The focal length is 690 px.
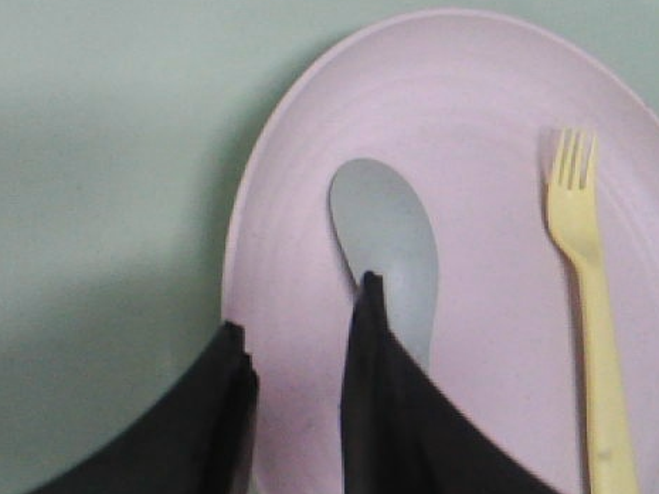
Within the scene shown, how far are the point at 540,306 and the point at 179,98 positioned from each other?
154 millimetres

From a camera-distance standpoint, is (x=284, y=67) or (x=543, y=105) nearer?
(x=284, y=67)

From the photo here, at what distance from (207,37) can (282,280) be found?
0.08 m

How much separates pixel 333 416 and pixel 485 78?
13.9 cm

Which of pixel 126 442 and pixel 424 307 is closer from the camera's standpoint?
pixel 126 442

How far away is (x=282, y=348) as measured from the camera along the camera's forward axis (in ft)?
0.69

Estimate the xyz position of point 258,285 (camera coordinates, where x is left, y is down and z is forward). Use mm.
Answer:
(21, 11, 205)

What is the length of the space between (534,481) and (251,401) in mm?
53

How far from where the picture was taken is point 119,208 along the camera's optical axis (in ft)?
0.66

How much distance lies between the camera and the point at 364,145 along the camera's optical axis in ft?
0.78

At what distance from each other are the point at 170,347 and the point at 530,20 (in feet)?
0.70

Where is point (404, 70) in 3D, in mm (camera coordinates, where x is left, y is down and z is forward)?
(-26, -62, 243)

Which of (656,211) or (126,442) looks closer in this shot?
(126,442)

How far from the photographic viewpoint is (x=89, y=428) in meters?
0.18

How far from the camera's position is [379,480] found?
101mm

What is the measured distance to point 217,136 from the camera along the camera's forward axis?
22.0 cm

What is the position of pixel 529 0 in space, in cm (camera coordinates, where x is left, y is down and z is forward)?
(-8.9, -10.9, 30.8)

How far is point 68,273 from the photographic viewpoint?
0.19m

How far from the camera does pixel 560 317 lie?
271 mm

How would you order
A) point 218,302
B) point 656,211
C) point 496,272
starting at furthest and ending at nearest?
point 656,211 → point 496,272 → point 218,302

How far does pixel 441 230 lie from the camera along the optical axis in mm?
251

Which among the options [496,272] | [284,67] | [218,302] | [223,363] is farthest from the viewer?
[496,272]

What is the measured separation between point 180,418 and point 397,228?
14.2cm
